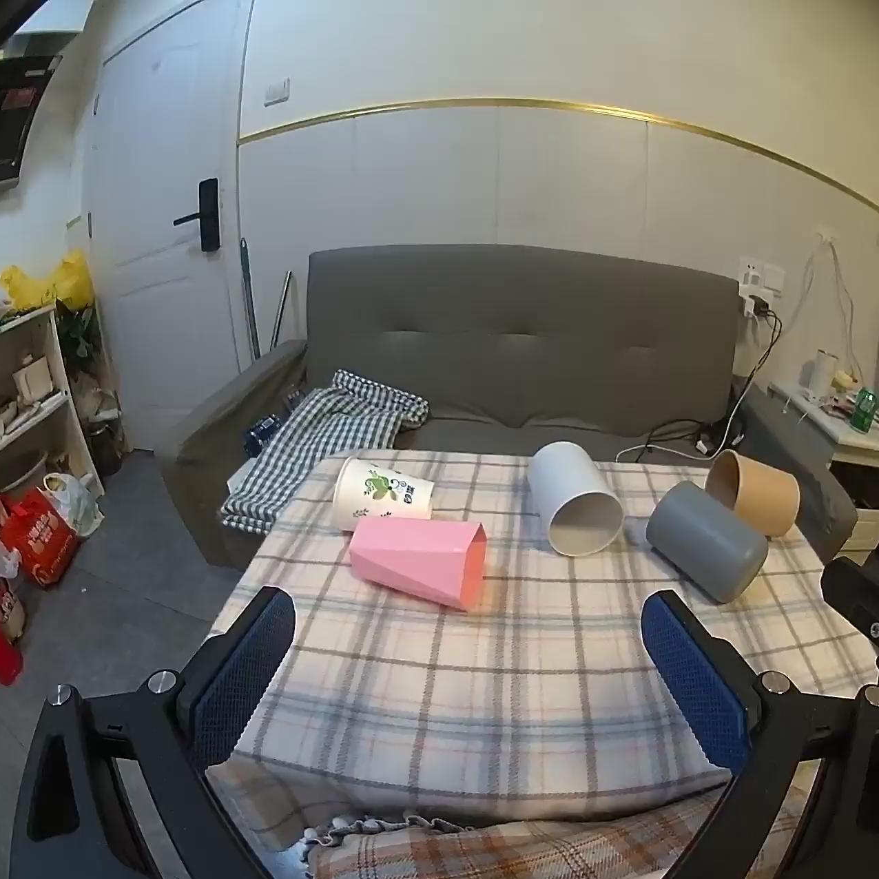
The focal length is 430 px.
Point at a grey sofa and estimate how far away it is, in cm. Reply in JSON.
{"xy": [524, 344], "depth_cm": 101.0}
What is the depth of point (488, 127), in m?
0.832
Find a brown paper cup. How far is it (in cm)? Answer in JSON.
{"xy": [755, 492], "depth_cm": 34.9}
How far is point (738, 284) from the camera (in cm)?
87.9
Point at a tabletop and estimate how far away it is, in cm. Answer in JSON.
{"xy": [483, 689], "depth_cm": 25.7}
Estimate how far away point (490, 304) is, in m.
0.987
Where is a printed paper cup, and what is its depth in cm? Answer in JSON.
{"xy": [383, 492], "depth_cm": 36.0}
